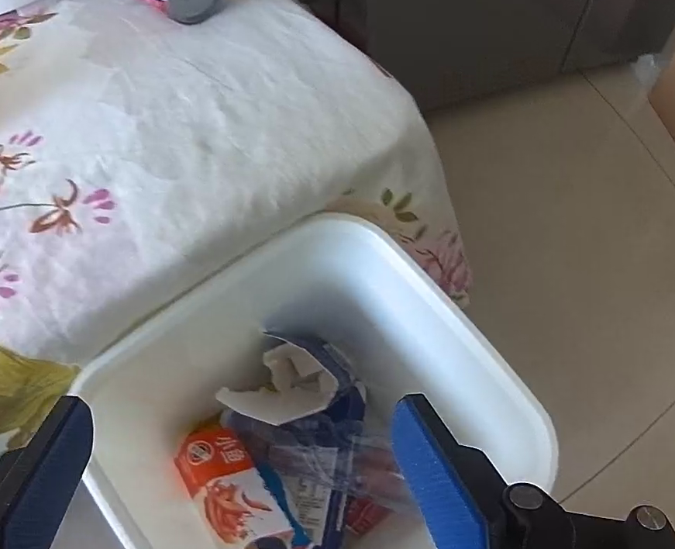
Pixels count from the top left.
Measured in 3D, the distance from the spot at column 298, row 205 to the spot at column 522, row 447 is 19.5 cm.
From the look of it, the spot at column 522, row 447 is 26.2 cm from the camera.
Between the spot at column 31, row 349 and the spot at column 146, row 509, the one closer to the camera is the spot at column 31, row 349.
Going straight from the spot at column 583, row 84 to the spot at column 517, row 136 covers 25.8 cm.
From the viewpoint of this photo, the spot at column 517, row 136 is 68.5 cm away.
A string stretched from the spot at column 31, row 349 to the spot at column 146, row 509 would measure 12.3 cm.
Along the optical axis, the spot at column 583, row 84 is offset behind the spot at column 298, row 205 by 52.1 cm.
The spot at column 251, row 396 sits 36.5 cm from the camera.
